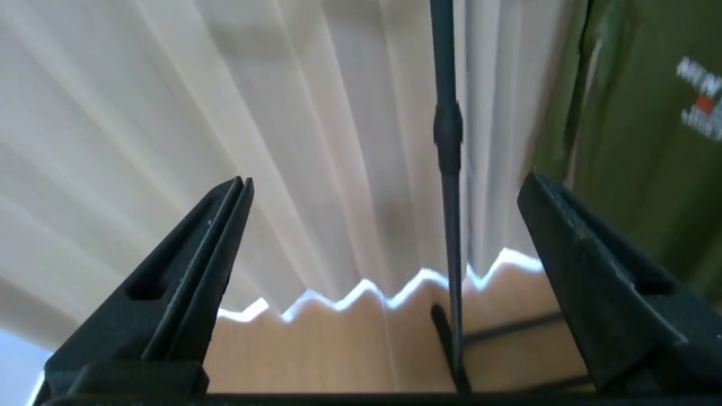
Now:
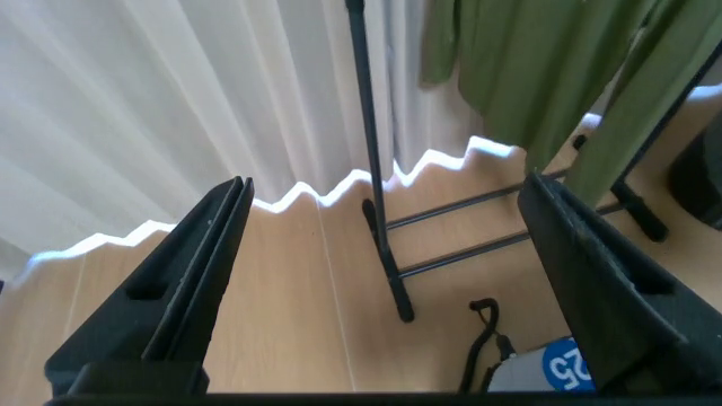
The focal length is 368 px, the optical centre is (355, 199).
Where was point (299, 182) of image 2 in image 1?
[364, 279]
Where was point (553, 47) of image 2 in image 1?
[679, 196]
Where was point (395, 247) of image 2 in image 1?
[470, 366]
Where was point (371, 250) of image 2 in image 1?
[442, 367]
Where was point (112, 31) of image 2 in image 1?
[201, 159]
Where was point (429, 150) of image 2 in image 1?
[505, 249]
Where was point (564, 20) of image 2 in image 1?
[697, 172]
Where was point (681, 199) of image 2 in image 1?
out of view
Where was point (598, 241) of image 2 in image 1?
on the gripper
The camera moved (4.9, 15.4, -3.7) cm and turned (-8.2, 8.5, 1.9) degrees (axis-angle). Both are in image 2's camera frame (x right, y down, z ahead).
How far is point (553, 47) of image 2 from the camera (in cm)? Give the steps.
In image 1: (679, 196)
Lens distortion: too large to triangulate
Depth by eye ≈ 59.4 cm
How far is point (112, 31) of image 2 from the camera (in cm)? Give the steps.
In image 1: (201, 159)
Lens distortion: small
Without the rotation = (201, 159) rotated by (8.2, -8.5, -1.9) degrees = (124, 106)
Disparity in y = 106 - 31 = 75 px
Pixels from centre = 106 - 199 = -93 px
Depth = (focal length × move down - pixels from centre × move ahead) / disparity = (368 × 15.4 - (-93) × (-3.7)) / 75 = (5667.2 - 344.1) / 75 = 5323.1 / 75 = 71.0 cm
